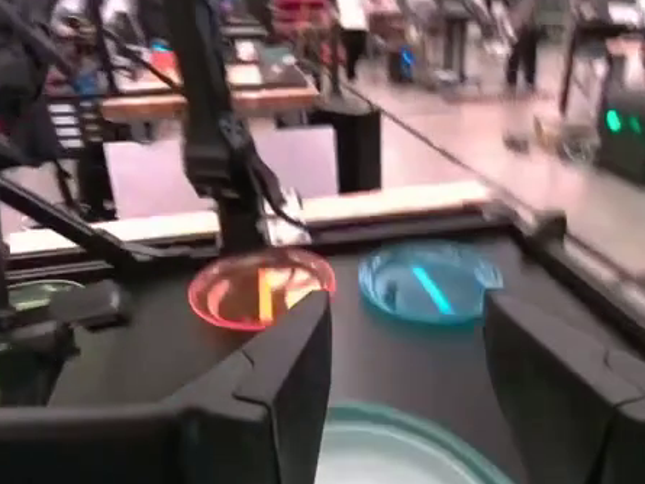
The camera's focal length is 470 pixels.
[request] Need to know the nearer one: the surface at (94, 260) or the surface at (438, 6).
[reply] The surface at (94, 260).
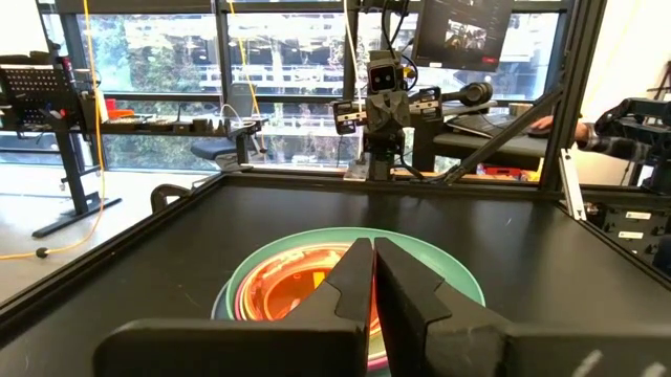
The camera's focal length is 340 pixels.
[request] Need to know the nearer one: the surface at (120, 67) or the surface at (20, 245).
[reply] The surface at (20, 245).
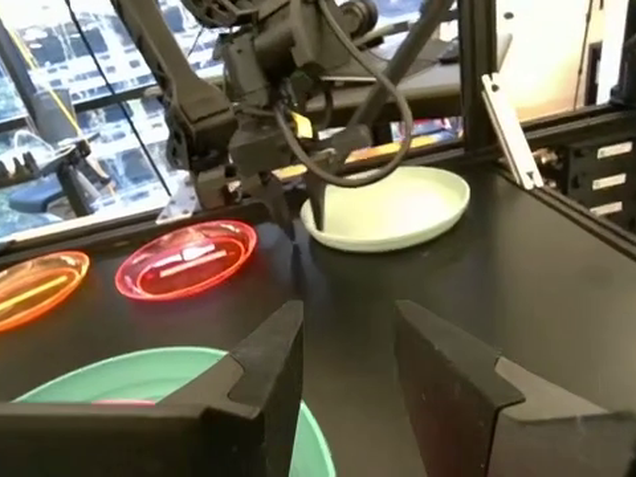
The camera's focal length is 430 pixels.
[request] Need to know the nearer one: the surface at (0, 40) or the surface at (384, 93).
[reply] The surface at (384, 93).
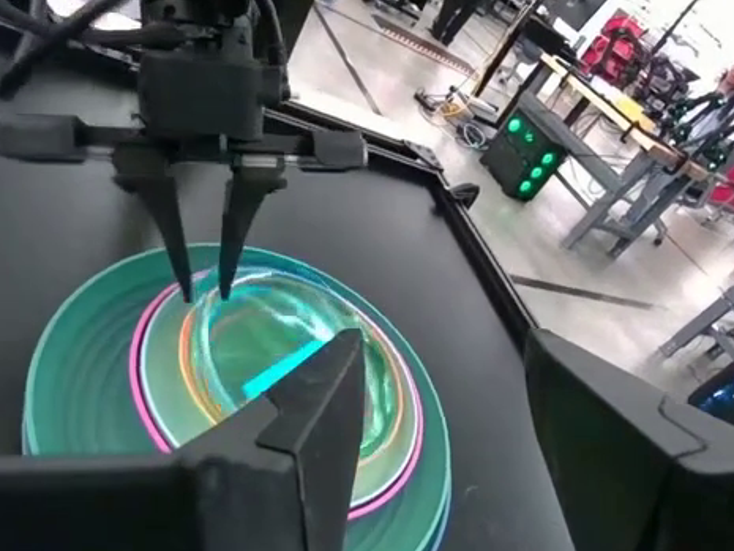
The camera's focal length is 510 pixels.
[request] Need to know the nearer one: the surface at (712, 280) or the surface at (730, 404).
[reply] The surface at (730, 404).
